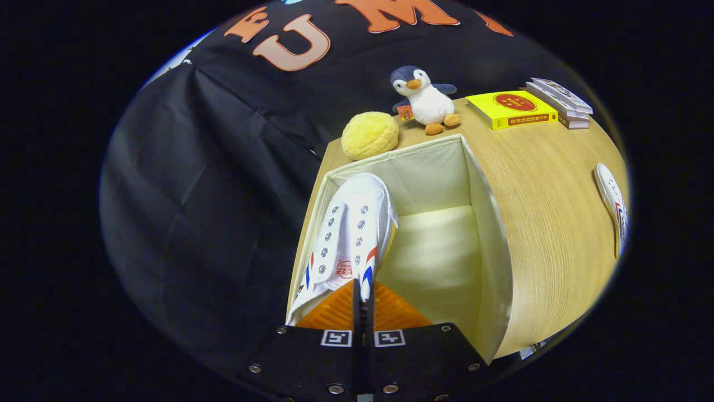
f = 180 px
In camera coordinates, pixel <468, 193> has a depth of 0.245 m.
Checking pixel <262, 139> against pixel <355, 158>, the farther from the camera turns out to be pixel <262, 139>.
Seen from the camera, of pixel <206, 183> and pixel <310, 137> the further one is pixel <310, 137>.
